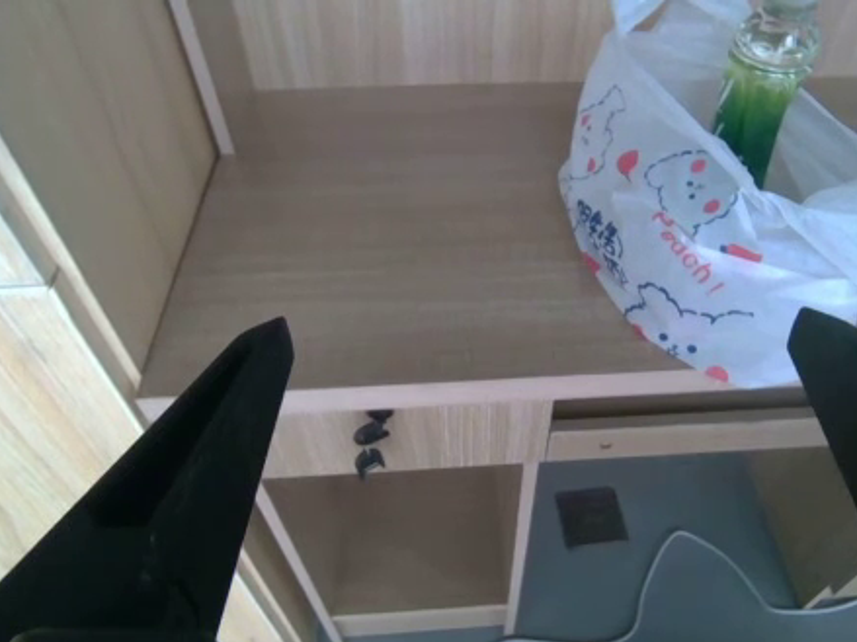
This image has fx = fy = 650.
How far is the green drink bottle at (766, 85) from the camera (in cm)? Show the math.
Real span ≈ 5.6 cm
Opposite edges: (726, 69), (793, 96)
Apparent span = √((793 − 726)² + (96 − 69)²) = 72 px
Depth = focal length × real span ÷ apparent span = 650 × 5.6 ÷ 72 = 50.6 cm
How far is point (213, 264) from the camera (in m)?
0.559
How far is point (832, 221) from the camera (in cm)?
39.1
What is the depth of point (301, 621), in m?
0.942
